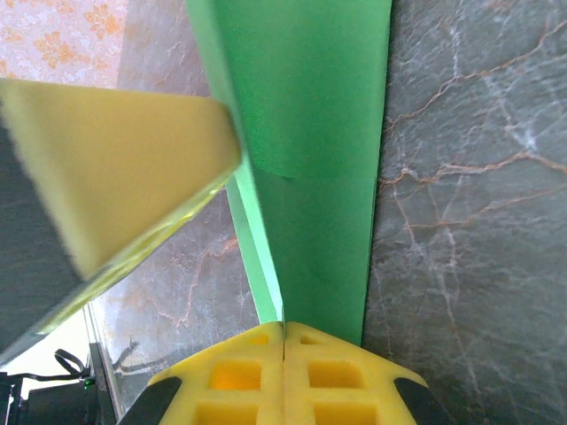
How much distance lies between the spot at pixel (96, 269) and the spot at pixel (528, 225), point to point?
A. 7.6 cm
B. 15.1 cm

A.

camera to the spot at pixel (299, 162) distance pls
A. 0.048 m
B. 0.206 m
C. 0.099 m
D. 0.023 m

C.

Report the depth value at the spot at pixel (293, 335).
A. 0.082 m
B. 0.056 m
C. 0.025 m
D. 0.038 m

A.

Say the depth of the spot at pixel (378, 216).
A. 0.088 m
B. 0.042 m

A.

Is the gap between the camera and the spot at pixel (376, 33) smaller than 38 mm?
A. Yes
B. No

B.

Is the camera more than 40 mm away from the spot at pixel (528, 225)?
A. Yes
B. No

A.

